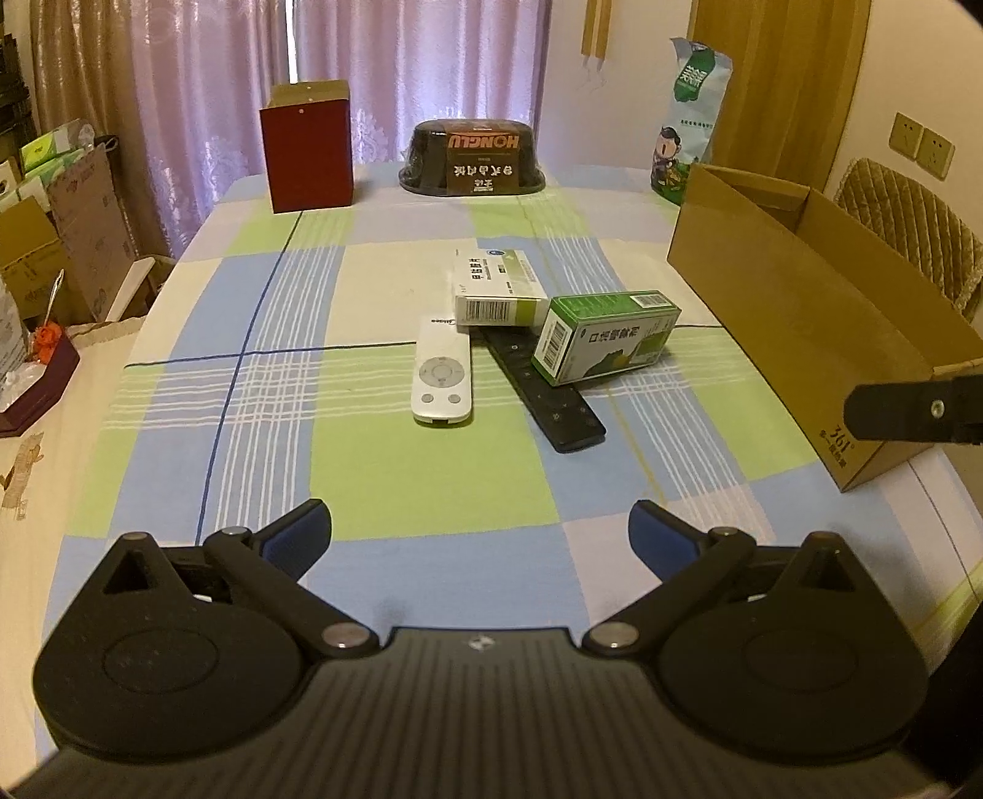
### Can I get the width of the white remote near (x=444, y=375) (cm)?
Roughly 4.0 cm.

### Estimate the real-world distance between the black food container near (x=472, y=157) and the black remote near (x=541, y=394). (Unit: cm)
Roughly 39.4 cm.

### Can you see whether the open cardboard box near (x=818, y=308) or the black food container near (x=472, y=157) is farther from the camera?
The black food container.

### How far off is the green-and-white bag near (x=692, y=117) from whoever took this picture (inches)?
Roughly 21.0 in.

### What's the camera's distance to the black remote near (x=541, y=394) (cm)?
Roughly 31.5 cm.

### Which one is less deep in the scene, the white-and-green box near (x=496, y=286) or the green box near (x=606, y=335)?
The green box.

